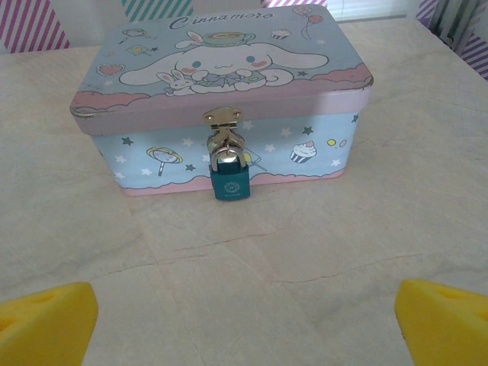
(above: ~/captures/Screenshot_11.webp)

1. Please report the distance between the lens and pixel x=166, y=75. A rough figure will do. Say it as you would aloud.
One hundred eighty-six millimetres.
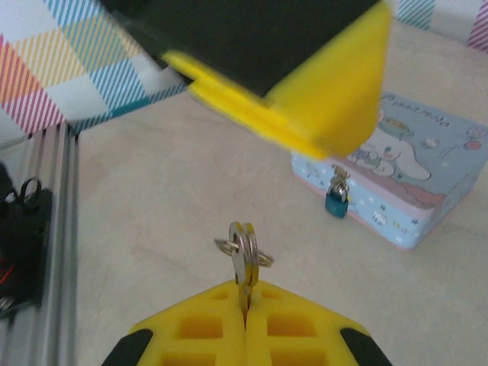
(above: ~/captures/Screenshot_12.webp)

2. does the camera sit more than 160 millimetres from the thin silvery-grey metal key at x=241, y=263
No.
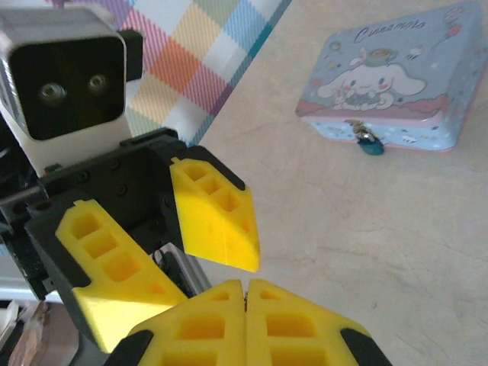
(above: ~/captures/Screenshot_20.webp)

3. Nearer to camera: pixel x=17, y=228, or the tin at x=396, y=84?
Pixel x=17, y=228.
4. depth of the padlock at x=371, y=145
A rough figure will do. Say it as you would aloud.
Three hundred fifty-nine millimetres.
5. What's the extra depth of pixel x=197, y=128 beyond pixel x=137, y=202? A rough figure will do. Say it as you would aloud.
Five hundred ninety-four millimetres.
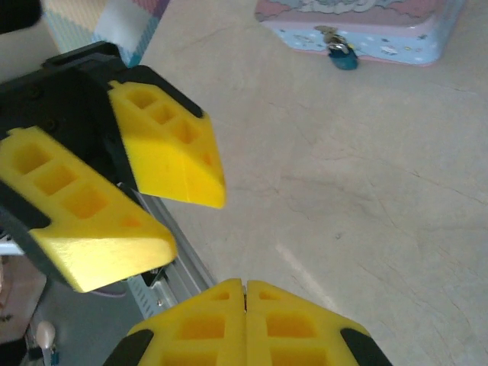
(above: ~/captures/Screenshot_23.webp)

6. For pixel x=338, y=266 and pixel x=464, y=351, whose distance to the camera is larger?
Pixel x=338, y=266.
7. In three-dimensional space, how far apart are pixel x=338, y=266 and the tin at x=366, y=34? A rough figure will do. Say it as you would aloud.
Two hundred seventeen millimetres.
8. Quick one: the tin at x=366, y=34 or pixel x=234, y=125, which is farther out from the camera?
Pixel x=234, y=125.
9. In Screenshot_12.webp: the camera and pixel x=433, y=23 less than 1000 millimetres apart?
Yes.
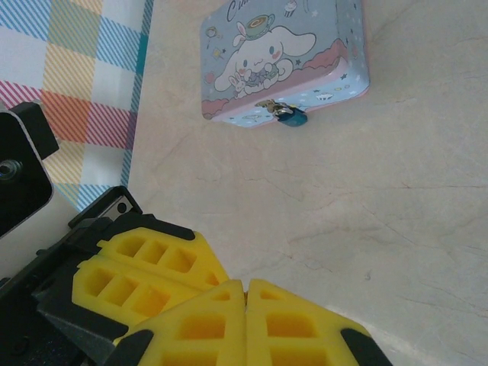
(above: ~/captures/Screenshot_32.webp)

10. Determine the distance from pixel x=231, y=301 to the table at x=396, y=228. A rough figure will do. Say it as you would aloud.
Two hundred forty-five millimetres.
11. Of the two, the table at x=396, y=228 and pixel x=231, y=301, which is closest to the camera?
Pixel x=231, y=301.
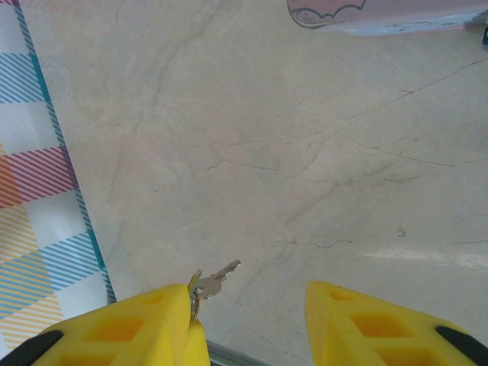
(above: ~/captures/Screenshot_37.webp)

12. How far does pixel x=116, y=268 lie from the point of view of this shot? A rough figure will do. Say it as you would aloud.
Five hundred twenty-six millimetres.
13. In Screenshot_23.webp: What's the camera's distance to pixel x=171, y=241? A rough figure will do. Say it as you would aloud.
Ninety-six millimetres.
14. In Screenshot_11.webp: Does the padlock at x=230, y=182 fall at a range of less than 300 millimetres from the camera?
Yes.
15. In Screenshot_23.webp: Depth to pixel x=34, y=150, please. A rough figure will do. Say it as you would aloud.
Ninety-nine millimetres.
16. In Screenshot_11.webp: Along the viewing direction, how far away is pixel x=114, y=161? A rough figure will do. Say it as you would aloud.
One hundred ninety-four millimetres.
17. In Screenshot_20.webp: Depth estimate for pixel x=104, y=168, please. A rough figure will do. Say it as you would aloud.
One hundred forty-six millimetres.
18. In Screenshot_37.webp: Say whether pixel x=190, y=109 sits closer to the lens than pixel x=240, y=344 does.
Yes.
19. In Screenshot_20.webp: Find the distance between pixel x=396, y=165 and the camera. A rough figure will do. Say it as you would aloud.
Three hundred fifty-two millimetres.
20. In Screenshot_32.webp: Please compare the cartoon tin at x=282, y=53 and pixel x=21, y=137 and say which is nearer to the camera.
Pixel x=21, y=137.
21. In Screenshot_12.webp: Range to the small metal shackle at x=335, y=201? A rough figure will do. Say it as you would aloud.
Three hundred twenty-five millimetres.
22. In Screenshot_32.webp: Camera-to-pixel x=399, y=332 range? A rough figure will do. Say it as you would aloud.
Two hundred sixty-six millimetres.
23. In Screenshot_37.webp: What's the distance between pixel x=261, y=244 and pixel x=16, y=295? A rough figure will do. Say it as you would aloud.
Four hundred seventy-three millimetres.
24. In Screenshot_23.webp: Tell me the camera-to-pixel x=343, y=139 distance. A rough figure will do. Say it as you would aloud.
Three hundred sixteen millimetres.
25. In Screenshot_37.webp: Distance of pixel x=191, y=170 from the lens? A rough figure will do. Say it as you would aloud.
Three hundred twenty-nine millimetres.
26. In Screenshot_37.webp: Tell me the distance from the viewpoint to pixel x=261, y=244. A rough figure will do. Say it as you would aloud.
Two hundred ninety-one millimetres.
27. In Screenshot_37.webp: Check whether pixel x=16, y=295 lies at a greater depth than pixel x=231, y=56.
Yes.
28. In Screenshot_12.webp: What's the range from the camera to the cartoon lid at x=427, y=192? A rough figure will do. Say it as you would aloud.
Two hundred fifty-four millimetres.
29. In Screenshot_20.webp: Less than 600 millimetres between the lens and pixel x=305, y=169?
Yes.
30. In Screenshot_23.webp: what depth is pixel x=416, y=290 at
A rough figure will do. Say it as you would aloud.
Two hundred fifty-eight millimetres.
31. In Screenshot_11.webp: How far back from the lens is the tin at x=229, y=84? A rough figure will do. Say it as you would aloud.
One hundred seventy-four millimetres.
